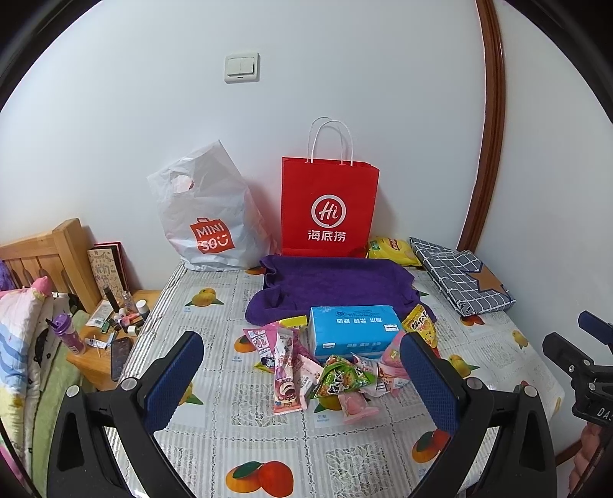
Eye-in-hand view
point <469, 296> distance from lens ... 48.9 cm.
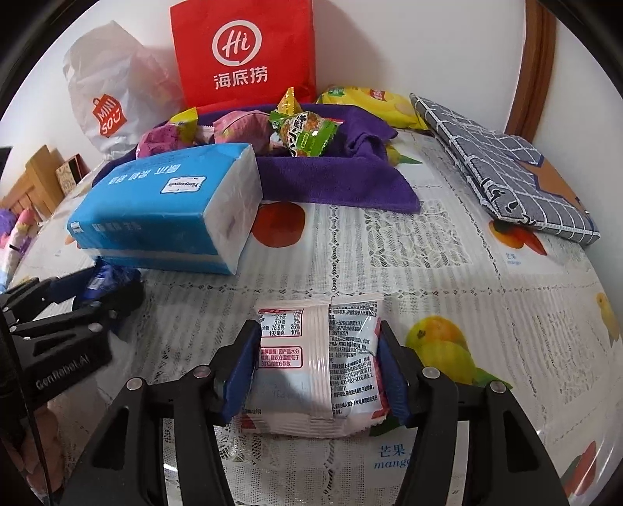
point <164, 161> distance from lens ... 13.6 cm.
